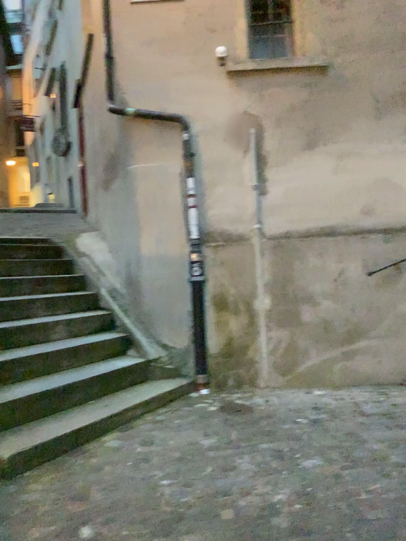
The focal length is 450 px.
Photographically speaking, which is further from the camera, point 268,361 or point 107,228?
point 107,228

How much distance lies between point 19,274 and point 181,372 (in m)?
1.95

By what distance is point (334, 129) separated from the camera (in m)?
4.14

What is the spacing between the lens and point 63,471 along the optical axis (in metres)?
2.43

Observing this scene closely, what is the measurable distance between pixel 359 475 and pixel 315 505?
14.8 inches

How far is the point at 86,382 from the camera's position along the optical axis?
3.37 metres

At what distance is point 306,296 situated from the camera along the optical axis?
3.93m

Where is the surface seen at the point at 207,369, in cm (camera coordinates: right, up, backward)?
(4, -90, -386)

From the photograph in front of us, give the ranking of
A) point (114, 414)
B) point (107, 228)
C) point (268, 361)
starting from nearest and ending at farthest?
point (114, 414)
point (268, 361)
point (107, 228)

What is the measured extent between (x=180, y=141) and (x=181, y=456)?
2720mm

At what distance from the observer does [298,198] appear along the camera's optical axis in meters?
4.07

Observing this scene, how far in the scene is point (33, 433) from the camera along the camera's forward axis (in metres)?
2.67

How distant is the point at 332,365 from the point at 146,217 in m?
2.08

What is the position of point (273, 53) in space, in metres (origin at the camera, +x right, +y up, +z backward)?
(0.68, 2.05, -4.35)

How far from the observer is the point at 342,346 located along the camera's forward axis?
3.87m

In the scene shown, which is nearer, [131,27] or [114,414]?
[114,414]

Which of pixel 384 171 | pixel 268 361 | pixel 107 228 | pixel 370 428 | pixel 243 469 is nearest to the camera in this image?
pixel 243 469

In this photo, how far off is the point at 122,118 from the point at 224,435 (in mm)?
2935

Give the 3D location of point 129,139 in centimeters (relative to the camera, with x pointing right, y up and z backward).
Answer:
(-68, 116, -416)

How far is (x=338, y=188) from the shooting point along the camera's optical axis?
408cm

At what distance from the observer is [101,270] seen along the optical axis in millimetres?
4754

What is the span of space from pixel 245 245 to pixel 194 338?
0.93m

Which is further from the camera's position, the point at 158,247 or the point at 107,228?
the point at 107,228
